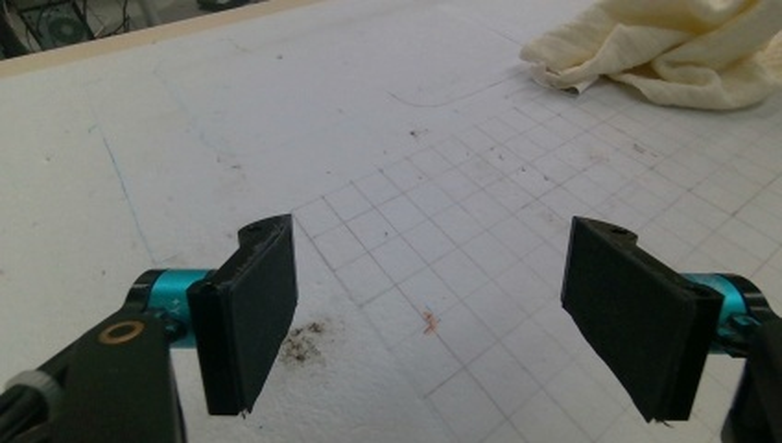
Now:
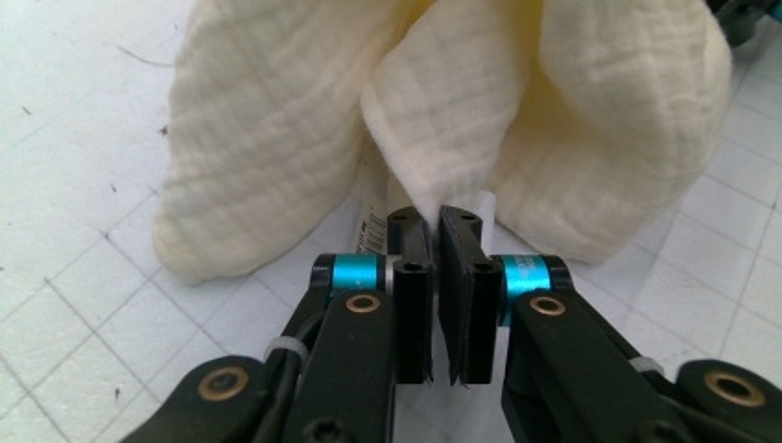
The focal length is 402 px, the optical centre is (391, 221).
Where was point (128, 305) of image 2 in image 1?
[390, 201]
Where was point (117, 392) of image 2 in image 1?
[384, 234]
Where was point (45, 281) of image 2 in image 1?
[348, 183]
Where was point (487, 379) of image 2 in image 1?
on the gripper
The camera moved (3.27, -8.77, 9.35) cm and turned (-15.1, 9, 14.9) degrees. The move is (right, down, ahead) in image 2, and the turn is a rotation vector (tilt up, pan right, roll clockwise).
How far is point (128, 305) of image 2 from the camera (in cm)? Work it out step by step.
In image 1: (390, 201)
Lens distortion: small
Without the rotation = (390, 201) rotated by (15.1, -9, -14.9) degrees = (305, 100)
Disparity in y = 100 - 305 = -205 px
Pixels from centre = 100 - 221 = -121 px
Depth = (focal length · move down - pixels from centre · move ahead) / disparity = (402 · (-8.77) - (-121) · 9.35) / (-205) = (-3525.54 - (-1131.35)) / (-205) = -2394.19 / (-205) = 11.7 cm
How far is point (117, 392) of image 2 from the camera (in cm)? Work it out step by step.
In image 1: (384, 234)
Lens distortion: small
Without the rotation = (384, 234) rotated by (15.1, -9, -14.9) degrees = (309, 137)
Disparity in y = 137 - 392 = -255 px
Pixels from centre = 137 - 221 = -84 px
Depth = (focal length · move down - pixels from centre · move ahead) / disparity = (402 · (-8.77) - (-84) · 9.35) / (-255) = (-3525.54 - (-785.4)) / (-255) = -2740.14 / (-255) = 10.7 cm
